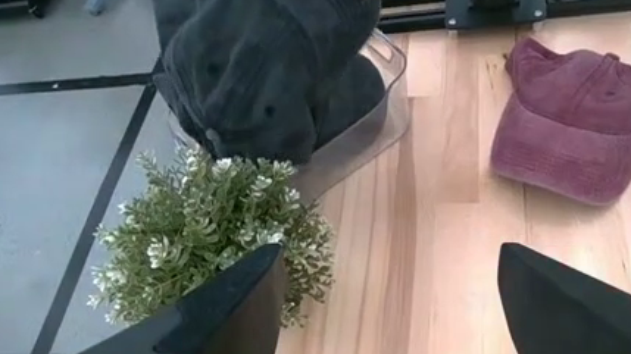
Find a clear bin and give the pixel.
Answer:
(383,91)

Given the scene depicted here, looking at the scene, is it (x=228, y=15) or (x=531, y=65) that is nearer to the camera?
(x=228, y=15)

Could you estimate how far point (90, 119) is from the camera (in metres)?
2.266

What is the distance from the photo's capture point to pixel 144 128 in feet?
6.970

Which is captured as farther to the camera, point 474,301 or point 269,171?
point 474,301

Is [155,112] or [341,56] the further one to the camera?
[155,112]

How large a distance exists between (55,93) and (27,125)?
0.677 feet

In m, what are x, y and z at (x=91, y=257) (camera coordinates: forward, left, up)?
(1.821, 0.826, -0.302)

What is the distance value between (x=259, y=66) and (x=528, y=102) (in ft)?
0.971

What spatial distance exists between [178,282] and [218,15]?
22.0 cm

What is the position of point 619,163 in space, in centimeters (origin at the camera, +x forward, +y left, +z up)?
(45.3, -30.5, 1.3)

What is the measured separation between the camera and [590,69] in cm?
49.5

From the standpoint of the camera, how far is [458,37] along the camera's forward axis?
0.643 meters

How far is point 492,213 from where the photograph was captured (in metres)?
0.501

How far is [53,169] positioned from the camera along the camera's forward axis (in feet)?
7.074

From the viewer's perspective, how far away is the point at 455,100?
0.592m

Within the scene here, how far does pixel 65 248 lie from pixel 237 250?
1.778 m

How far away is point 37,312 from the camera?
5.778 feet
